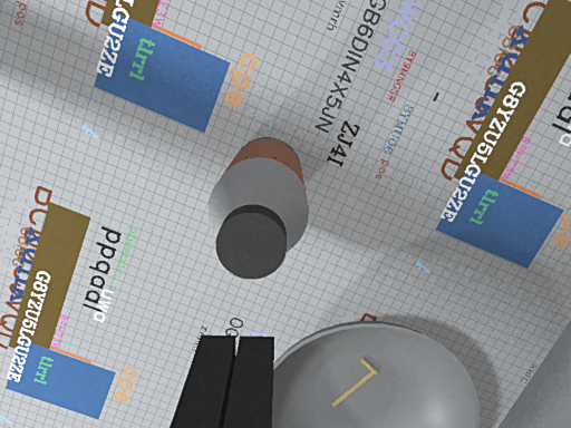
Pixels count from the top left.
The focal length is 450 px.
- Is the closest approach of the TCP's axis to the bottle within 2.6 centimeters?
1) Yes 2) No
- 1) Yes
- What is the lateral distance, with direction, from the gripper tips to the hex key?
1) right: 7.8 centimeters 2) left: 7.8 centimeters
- 1) right: 7.8 centimeters
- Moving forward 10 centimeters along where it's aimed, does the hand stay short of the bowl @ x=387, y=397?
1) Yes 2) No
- 1) Yes
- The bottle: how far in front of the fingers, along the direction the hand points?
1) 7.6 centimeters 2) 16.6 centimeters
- 1) 7.6 centimeters
